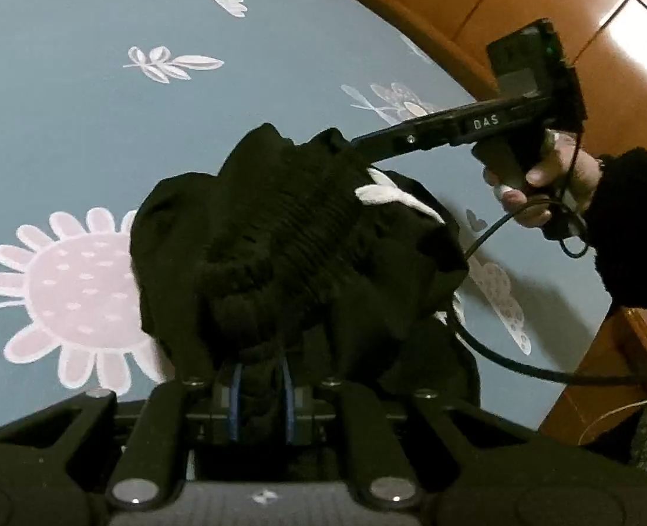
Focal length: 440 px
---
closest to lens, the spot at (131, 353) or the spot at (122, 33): spot at (131, 353)
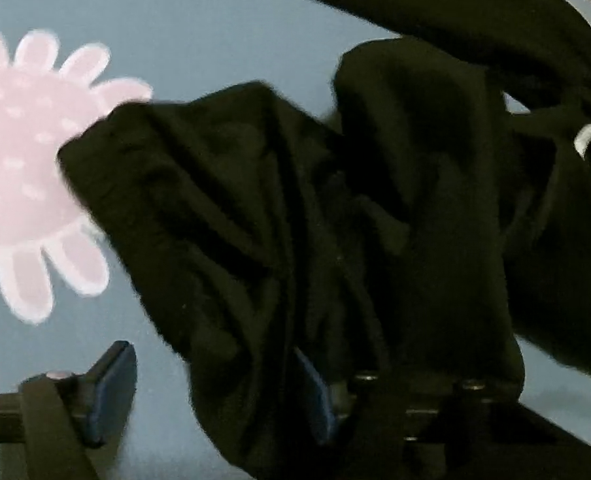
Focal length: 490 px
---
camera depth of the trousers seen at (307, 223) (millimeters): 175
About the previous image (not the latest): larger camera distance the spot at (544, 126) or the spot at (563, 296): spot at (563, 296)
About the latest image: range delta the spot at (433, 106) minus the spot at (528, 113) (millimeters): -127
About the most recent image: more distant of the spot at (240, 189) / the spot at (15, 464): spot at (240, 189)
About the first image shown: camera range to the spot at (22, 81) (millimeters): 312
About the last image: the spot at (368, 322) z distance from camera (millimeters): 172
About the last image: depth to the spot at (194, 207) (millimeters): 165
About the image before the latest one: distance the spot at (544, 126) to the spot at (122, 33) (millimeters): 463
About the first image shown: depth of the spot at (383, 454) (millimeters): 70
